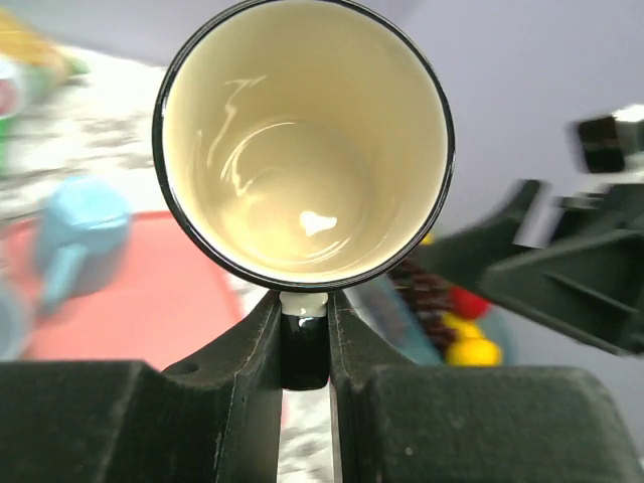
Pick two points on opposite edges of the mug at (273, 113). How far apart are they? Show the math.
Physical size ≈ 8.6 cm
Opposite edges: (194, 34), (410, 250)
Size in the image = √((410 − 194)² + (250 − 34)²) = 305 px
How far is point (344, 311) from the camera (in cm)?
11.3
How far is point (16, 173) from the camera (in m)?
0.422
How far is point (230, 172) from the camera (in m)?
0.143
